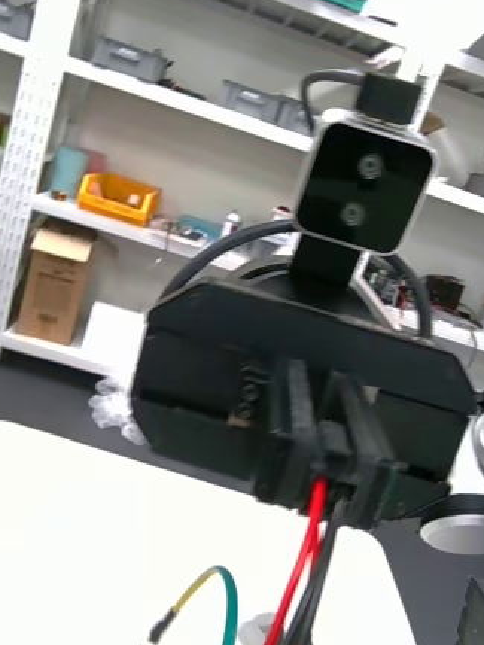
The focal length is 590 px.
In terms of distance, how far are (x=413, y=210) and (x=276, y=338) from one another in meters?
0.070

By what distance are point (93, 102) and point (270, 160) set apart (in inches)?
34.90

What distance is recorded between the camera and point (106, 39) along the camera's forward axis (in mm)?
2410

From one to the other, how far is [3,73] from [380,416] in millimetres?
2891

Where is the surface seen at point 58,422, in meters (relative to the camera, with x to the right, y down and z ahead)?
(-0.740, 0.405, 2.340)

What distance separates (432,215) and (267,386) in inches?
115.80

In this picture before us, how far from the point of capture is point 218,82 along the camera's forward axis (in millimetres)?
2751

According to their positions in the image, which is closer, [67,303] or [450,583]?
[450,583]

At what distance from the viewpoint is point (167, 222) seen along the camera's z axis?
2.765 metres

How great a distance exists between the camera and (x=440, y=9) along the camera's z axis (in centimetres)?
269.4

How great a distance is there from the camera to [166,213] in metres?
2.888

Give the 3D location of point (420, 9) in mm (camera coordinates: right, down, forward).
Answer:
(815, -1428, 2689)

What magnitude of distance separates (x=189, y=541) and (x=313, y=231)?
0.752 m

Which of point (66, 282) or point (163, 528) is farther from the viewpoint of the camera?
point (66, 282)

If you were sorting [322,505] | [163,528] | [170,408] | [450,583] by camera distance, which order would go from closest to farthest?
1. [322,505]
2. [170,408]
3. [163,528]
4. [450,583]

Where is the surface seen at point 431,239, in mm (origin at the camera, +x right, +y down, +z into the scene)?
(949, -418, 2956)

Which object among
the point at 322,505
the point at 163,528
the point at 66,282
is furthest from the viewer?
the point at 66,282

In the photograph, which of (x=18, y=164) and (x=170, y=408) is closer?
(x=170, y=408)

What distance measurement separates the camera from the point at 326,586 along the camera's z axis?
87.8cm

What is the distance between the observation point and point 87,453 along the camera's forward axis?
1.009 metres

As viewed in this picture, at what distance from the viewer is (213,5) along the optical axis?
2662 mm

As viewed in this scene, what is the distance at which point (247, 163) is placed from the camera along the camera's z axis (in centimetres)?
285.3

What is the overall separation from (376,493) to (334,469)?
1.3 cm
